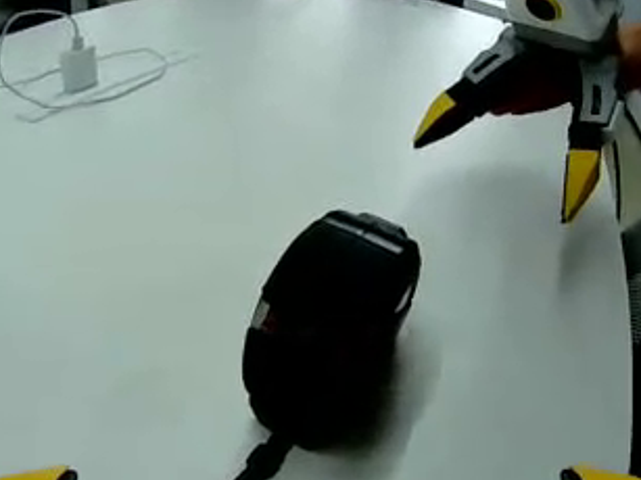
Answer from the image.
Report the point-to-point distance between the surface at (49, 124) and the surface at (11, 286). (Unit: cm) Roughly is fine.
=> 25
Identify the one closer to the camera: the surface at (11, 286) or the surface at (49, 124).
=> surface at (11, 286)
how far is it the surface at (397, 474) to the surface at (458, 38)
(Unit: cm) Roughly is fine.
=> 105
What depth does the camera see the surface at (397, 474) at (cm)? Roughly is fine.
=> 17
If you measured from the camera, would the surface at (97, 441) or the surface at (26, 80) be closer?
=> surface at (97, 441)
